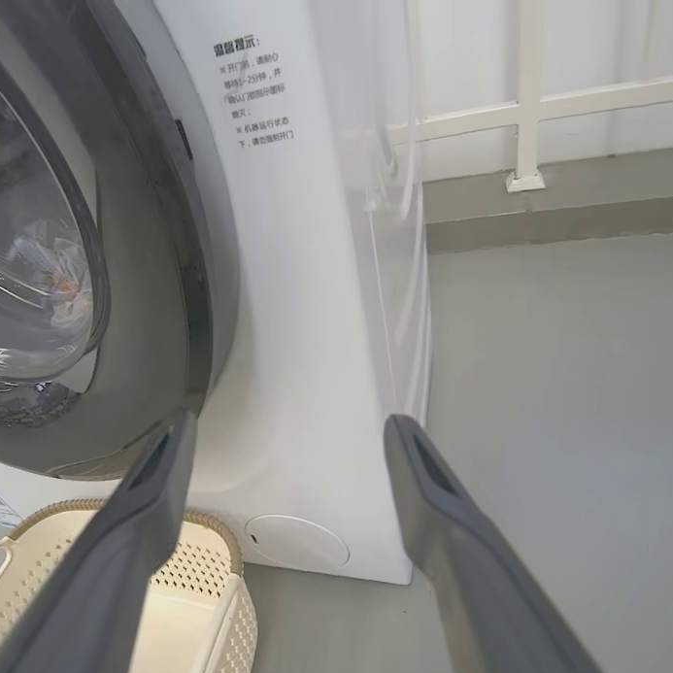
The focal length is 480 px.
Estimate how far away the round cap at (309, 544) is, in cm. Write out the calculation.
Real size ≈ 9.7 cm
Opposite edges: (245, 531), (349, 553)
Size in the image = √((349 - 245)² + (553 - 531)²) = 106 px
Distance from the camera = focal length × real size / size in the image = 480 × 9.7 / 106 = 43.9 cm
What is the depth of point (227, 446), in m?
0.376
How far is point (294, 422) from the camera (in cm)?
33.8
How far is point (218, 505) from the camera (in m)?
0.434
